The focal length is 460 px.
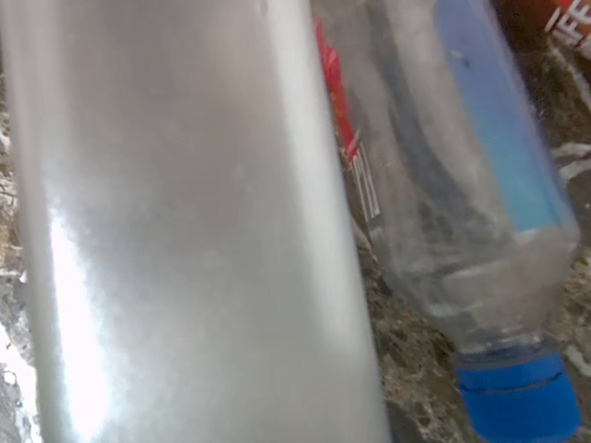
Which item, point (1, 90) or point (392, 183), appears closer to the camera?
point (392, 183)

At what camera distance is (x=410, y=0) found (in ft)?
0.48

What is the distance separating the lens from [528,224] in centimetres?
13.9

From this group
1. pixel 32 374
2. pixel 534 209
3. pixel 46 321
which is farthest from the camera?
pixel 32 374

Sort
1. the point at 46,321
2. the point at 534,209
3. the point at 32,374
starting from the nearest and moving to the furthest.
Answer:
the point at 46,321
the point at 534,209
the point at 32,374

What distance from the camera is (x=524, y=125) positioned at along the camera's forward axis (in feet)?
0.47

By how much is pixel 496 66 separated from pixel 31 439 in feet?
0.70

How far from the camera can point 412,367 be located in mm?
187

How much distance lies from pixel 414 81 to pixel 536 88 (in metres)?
0.09

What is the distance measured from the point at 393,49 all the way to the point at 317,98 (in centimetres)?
7.7

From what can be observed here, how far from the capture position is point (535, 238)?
13.9 cm

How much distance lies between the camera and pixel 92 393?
63mm

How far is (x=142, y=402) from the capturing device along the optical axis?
64 millimetres

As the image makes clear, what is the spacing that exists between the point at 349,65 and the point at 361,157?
1.09 inches

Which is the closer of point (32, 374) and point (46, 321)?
point (46, 321)

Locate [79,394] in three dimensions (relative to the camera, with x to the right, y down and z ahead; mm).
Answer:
(-30, 22, 62)

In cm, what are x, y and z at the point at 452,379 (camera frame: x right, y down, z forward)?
(5.6, 5.4, 18.7)

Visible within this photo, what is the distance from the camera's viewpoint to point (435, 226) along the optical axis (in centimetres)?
14.1

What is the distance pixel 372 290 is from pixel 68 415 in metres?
0.14

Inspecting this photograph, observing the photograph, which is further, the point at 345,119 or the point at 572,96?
the point at 572,96

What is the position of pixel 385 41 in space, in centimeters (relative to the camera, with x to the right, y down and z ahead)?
(2.8, -5.3, 14.4)

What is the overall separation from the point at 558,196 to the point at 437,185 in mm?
33

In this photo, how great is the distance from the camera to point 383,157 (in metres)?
0.14
